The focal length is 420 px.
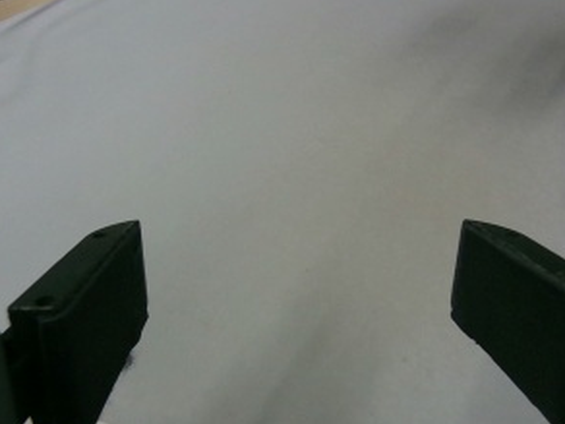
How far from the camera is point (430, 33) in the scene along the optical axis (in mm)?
354

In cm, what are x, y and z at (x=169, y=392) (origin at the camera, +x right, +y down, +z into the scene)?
(-4.6, 7.3, 16.8)

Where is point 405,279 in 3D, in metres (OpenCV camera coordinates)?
(0.058, 0.032, 0.202)

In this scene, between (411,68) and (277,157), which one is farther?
(411,68)

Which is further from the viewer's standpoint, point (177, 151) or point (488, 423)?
point (177, 151)

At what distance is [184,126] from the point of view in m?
0.276

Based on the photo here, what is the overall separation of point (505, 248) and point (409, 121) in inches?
8.33

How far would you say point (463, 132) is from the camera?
271mm

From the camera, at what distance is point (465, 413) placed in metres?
0.163

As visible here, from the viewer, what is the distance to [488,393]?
0.551 ft

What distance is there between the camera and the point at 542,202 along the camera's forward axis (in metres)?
0.233

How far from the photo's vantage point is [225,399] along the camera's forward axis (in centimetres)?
16.6

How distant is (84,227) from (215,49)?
190 millimetres

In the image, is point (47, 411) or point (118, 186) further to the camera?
point (118, 186)

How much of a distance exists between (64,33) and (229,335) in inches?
12.63

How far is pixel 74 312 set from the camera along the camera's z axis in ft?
0.217

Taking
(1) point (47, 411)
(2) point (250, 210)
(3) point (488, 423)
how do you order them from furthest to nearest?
(2) point (250, 210) → (3) point (488, 423) → (1) point (47, 411)

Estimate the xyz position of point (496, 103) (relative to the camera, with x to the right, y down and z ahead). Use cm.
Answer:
(14.5, -7.4, 29.1)

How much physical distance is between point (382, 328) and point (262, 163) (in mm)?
119

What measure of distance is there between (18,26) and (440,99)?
0.366 m

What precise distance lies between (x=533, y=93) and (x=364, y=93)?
0.117 metres

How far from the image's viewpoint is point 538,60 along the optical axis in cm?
32.6

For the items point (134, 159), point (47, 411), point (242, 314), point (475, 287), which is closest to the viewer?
point (47, 411)
